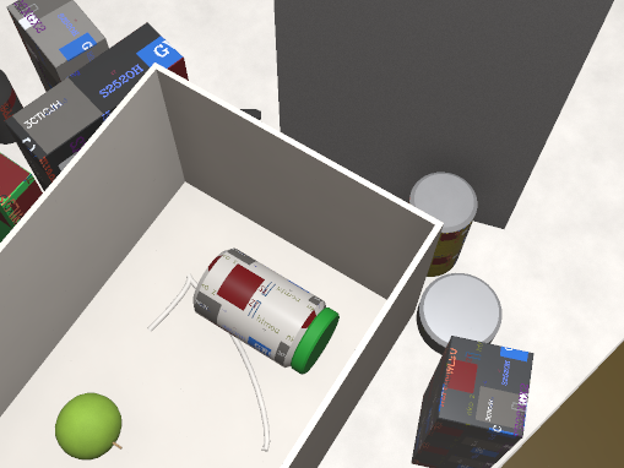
Q1. Can you tell how far the surface at x=69, y=328 is from the camera in cm? Leave out the unit.
A1. 94.1

Q2. Any idea how far the jar near x=265, y=310 is from the can near x=457, y=310 in cm? Leave out the unit.
A2. 20.0

Q3. how far is the surface at x=125, y=316 from the box near x=472, y=407 in real life
(in cm) Leave out the unit.
A3. 40.2

